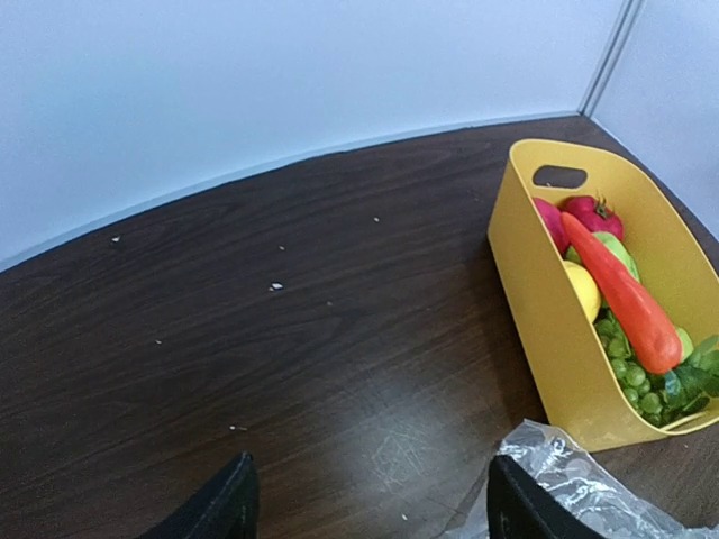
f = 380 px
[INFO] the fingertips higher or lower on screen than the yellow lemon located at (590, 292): lower
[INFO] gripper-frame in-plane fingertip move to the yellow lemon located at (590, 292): right by 19.5 centimeters; down by 4.6 centimeters
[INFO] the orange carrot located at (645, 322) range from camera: 26.1 centimeters
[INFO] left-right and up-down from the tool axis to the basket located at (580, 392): right by 15.1 centimeters; down by 8.4 centimeters
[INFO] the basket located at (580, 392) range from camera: 23.7 centimeters
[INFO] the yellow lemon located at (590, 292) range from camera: 29.9 centimeters
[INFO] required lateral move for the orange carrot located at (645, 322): right
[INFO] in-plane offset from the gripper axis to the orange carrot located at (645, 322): right by 23.2 centimeters; down by 5.3 centimeters
